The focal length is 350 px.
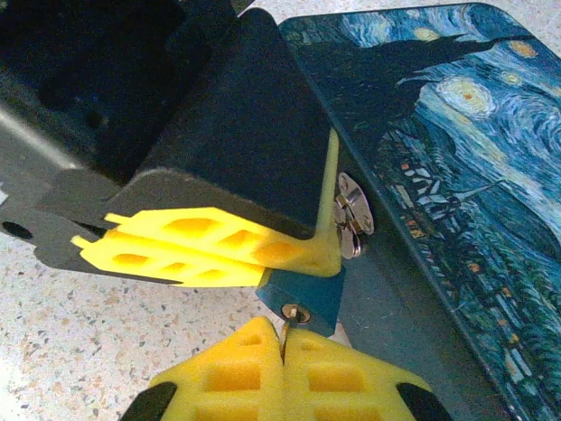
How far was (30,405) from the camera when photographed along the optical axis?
5.30 inches

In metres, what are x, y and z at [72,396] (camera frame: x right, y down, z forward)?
(-0.082, 0.073, 0.138)

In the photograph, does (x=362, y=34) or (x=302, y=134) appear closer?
(x=302, y=134)

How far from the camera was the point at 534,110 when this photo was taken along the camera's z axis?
0.139 m

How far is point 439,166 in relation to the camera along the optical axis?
4.54 inches

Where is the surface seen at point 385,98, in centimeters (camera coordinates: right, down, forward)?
(3.9, -4.2, 13.2)

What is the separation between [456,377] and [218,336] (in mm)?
100

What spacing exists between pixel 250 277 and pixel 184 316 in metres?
0.075

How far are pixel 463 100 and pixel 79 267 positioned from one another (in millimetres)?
142

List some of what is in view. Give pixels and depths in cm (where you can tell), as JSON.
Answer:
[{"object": "padlock", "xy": [308, 292], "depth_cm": 9.6}, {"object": "key", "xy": [287, 325]}, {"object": "blue night-sky tin", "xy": [459, 155], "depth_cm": 12.0}]

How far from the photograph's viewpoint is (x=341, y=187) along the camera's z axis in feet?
0.385

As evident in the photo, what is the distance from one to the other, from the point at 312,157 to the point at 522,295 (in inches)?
2.59

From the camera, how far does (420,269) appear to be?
9.3 cm

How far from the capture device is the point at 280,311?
0.325 ft

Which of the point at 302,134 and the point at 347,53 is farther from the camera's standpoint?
the point at 347,53

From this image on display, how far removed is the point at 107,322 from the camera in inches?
6.04

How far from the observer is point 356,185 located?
111mm
